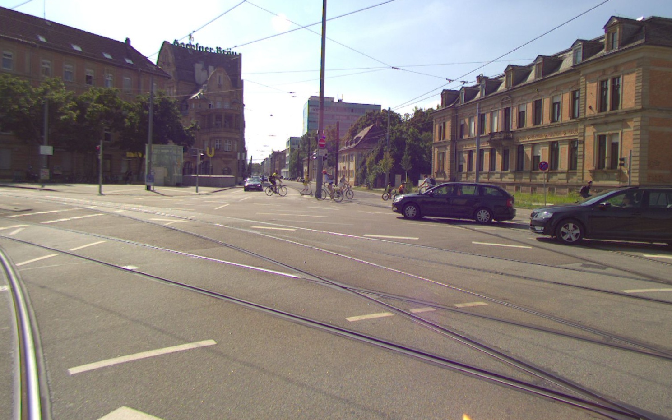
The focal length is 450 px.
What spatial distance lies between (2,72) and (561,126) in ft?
194

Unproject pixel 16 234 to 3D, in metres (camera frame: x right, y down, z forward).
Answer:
(-7.07, 0.51, 10.14)

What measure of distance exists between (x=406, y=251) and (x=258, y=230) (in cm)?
450

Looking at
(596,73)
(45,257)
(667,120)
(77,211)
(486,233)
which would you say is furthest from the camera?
(596,73)

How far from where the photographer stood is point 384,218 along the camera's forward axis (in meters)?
15.7

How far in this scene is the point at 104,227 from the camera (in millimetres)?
11840

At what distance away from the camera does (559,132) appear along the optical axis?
39.4 m

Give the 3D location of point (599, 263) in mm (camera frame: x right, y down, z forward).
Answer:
(4866, 943, 8240)

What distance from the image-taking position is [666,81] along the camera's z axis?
30.2 meters

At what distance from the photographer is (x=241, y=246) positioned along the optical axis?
9.29 metres

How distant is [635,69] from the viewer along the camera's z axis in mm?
30632

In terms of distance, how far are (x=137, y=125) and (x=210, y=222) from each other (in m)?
46.6

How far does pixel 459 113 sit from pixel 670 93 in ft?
95.3

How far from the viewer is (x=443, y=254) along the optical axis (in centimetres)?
878

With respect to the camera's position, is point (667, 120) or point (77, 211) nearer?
point (77, 211)

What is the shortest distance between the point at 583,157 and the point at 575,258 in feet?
103

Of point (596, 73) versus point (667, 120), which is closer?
point (667, 120)

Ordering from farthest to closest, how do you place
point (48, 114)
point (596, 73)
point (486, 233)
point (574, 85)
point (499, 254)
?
1. point (48, 114)
2. point (574, 85)
3. point (596, 73)
4. point (486, 233)
5. point (499, 254)

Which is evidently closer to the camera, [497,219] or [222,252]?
[222,252]

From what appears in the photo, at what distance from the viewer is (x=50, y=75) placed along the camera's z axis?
5447 centimetres

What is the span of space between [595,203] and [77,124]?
182 ft

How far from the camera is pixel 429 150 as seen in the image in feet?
240

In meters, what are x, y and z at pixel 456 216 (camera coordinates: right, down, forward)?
(4.31, 0.22, 16.00)
